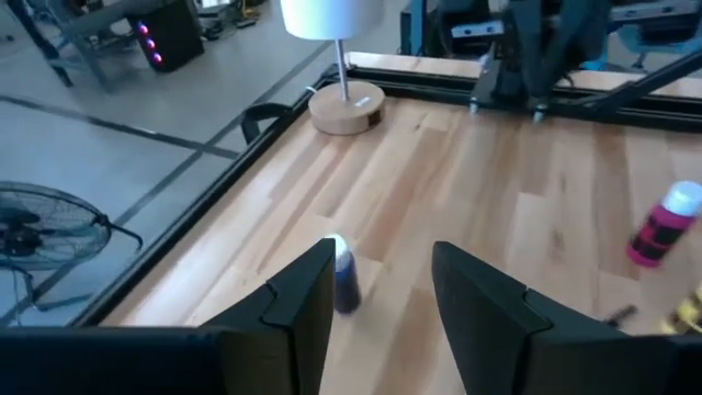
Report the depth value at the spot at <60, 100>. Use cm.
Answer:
~305.5 cm
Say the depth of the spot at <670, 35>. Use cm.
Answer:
~26.1 cm
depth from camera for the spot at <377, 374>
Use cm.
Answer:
~33.3 cm
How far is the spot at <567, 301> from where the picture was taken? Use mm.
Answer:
~363 mm
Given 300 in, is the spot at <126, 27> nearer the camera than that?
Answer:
Yes
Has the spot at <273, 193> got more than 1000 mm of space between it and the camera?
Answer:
No
